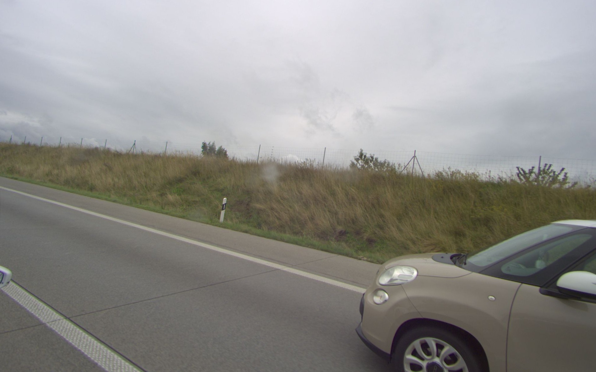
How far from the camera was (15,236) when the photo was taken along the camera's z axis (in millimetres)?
5886

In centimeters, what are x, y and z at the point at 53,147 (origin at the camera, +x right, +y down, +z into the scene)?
(-2848, -528, 3543)

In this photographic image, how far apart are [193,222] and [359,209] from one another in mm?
7028

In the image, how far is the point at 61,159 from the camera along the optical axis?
99.8 feet

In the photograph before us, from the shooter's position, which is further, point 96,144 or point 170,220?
point 96,144

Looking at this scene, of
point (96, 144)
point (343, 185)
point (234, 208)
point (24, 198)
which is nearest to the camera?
point (24, 198)

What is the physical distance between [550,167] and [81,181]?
108ft

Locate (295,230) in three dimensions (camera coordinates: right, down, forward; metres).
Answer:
(-0.15, 1.54, 13.53)

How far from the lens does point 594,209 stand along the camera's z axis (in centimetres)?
1116

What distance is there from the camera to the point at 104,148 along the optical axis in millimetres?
30380

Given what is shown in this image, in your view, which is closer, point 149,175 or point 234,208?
point 234,208

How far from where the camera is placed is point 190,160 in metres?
23.4

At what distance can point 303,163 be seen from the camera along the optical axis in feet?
61.2

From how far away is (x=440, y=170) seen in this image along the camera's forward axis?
15.2m

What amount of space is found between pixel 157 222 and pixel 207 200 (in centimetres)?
779

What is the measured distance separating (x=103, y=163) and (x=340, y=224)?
949 inches

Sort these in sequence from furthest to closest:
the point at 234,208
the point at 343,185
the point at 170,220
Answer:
the point at 234,208 > the point at 343,185 > the point at 170,220

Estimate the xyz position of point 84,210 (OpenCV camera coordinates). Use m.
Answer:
(-7.51, 0.55, 10.70)

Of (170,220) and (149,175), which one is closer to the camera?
(170,220)

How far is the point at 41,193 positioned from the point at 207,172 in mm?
8985

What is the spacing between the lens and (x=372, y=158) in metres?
24.8

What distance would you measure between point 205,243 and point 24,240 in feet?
11.4

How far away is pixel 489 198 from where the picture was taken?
12.7 m
